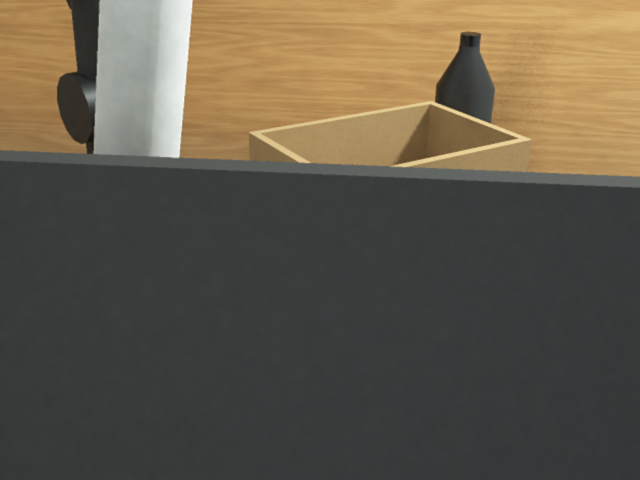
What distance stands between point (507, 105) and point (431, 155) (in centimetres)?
45.0

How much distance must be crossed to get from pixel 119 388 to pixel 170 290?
0.327ft

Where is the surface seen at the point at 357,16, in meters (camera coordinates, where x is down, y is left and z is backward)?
(-0.423, -0.071, -1.478)

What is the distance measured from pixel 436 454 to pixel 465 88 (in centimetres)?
67.1

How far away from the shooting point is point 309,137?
1.040m

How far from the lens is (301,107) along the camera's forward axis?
156.3 cm

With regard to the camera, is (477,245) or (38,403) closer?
(477,245)

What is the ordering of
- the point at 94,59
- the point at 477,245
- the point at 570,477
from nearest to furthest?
the point at 477,245 → the point at 570,477 → the point at 94,59

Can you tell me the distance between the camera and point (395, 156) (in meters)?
1.134

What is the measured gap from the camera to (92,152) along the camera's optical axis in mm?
1220

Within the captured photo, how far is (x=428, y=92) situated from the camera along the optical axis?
60.29 inches

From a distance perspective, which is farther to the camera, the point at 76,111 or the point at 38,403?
the point at 76,111

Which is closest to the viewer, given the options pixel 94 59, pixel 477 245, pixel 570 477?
pixel 477 245

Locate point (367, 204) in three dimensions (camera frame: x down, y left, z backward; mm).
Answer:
(-23, -31, -516)

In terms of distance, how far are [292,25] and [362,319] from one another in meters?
1.052

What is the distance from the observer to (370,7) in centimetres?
146.9

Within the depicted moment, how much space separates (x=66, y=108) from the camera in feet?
3.945

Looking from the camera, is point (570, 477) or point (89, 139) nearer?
point (570, 477)

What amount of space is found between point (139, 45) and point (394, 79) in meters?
0.948

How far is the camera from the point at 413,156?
3.781 ft

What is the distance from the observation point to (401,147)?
1133 mm

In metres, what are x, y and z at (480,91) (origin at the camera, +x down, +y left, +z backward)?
(-0.217, -0.234, -1.140)
